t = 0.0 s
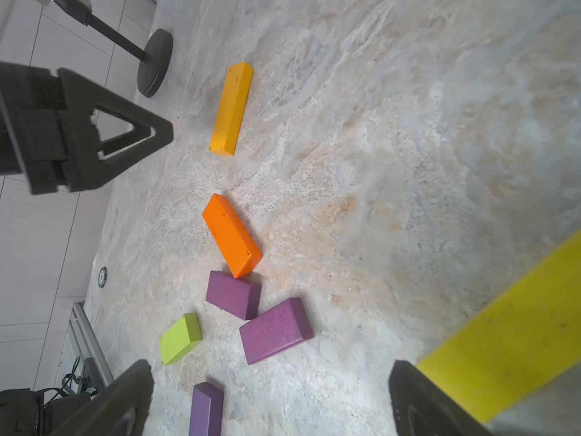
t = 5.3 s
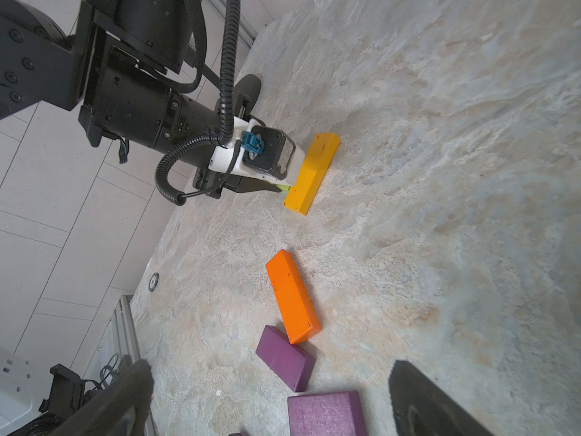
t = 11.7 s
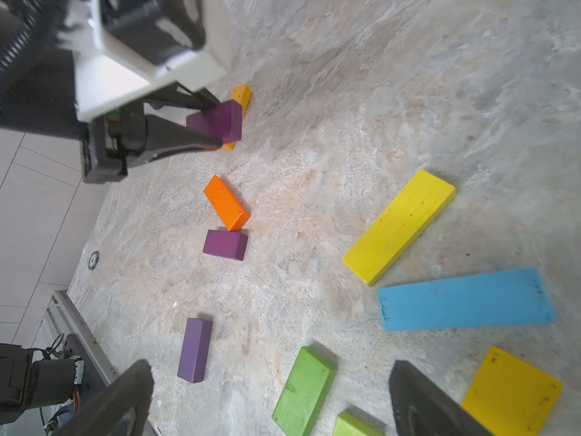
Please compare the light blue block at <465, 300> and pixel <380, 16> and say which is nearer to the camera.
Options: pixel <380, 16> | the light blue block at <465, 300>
the light blue block at <465, 300>
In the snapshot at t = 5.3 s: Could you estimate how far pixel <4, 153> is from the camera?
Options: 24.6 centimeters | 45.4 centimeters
45.4 centimeters
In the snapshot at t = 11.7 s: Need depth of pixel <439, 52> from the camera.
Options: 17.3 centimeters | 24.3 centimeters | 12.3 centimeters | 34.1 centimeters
24.3 centimeters
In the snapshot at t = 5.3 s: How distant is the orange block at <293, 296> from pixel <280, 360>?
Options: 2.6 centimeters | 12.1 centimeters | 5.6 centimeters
5.6 centimeters
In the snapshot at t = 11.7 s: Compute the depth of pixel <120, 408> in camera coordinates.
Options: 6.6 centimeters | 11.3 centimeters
6.6 centimeters
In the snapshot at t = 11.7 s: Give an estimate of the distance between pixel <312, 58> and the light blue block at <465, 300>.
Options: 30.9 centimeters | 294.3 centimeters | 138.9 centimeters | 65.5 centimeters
30.9 centimeters
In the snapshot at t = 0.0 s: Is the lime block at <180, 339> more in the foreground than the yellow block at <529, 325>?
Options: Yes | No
No
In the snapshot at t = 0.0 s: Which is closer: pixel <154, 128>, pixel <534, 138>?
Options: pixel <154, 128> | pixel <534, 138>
pixel <534, 138>
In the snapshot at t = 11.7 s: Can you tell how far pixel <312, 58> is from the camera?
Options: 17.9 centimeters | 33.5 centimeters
33.5 centimeters
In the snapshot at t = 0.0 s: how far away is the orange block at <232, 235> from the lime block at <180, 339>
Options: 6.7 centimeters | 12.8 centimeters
12.8 centimeters
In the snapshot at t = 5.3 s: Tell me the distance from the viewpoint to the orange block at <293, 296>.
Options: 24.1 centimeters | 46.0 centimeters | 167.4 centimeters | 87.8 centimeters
24.1 centimeters
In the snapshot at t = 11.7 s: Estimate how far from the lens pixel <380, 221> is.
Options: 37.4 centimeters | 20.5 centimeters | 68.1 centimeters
20.5 centimeters
